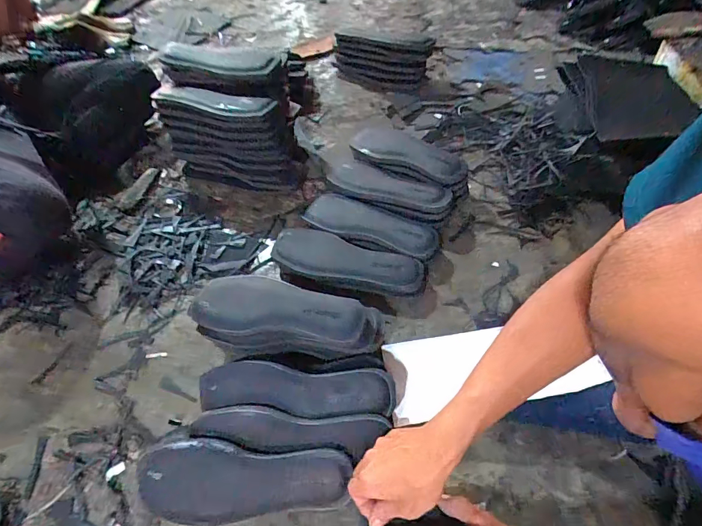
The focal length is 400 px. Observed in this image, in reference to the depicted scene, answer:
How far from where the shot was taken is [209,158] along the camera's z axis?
821mm

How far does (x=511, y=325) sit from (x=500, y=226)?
352 millimetres

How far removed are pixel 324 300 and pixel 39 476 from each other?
0.433 metres

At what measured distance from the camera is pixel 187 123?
2.565ft

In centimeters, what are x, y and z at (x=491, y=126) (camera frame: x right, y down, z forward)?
(30.2, -29.4, 85.7)

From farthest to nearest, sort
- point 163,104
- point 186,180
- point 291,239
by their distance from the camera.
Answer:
point 186,180 > point 163,104 > point 291,239

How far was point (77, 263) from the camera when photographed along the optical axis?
699 mm

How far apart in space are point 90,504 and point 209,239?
0.428 metres

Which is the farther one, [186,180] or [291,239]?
[186,180]

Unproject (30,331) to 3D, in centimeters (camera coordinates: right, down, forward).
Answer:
(-51.5, 11.0, 64.0)

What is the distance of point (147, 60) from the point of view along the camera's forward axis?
1311 millimetres

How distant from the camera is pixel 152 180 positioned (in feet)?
2.847

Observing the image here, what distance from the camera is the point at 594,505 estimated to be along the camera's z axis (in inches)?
17.44

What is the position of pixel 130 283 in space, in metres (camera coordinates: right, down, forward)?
(-0.379, 0.035, 0.684)

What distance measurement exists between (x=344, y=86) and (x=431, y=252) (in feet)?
1.977

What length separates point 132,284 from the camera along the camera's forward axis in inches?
26.88

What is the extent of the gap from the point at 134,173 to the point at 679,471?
1072mm

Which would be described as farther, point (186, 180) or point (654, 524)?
point (186, 180)

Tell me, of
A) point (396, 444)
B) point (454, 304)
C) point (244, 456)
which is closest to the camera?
point (396, 444)

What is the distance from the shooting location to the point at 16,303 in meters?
0.668

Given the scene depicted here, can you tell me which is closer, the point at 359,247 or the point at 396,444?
the point at 396,444

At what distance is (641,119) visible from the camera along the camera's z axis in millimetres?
812

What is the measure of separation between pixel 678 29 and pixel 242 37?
1149mm
